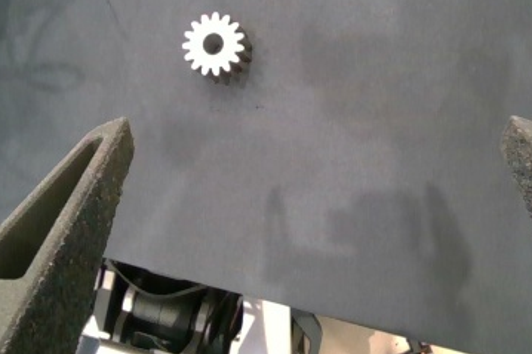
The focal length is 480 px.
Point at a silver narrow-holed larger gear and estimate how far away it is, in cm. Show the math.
Pixel: (215, 45)
Edge pixels: (195, 21), (236, 72)
Size in pixels = √((236 - 195)² + (72 - 21)²) = 65 px
True size ≈ 4.2 cm
Depth = focal length × true size / size in pixels = 480 × 4.2 / 65 = 31.0 cm
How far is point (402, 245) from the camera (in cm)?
31.0
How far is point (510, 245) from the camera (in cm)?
29.7
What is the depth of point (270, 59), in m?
0.333
